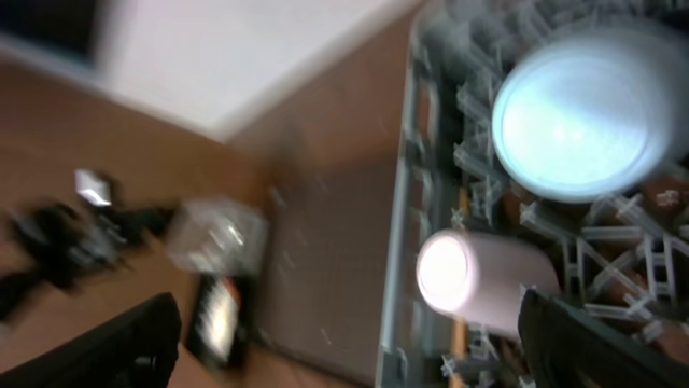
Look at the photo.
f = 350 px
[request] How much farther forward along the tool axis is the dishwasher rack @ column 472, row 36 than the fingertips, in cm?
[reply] approximately 31.5 centimeters
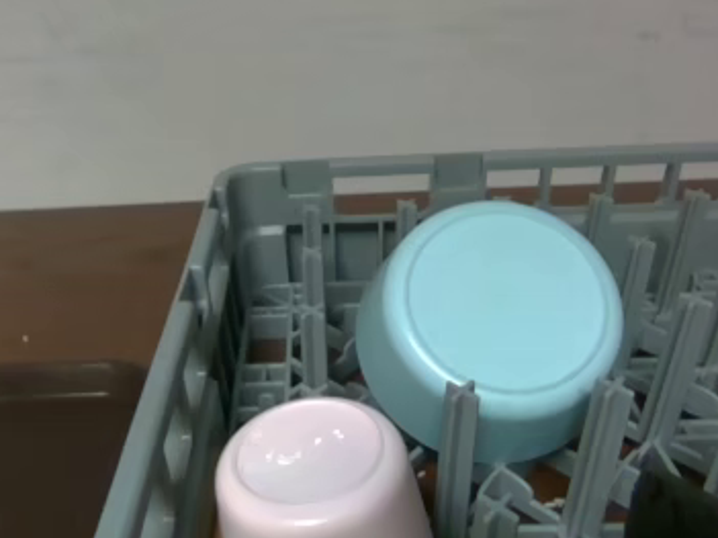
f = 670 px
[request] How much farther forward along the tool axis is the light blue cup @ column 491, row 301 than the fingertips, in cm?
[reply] approximately 17.0 centimeters
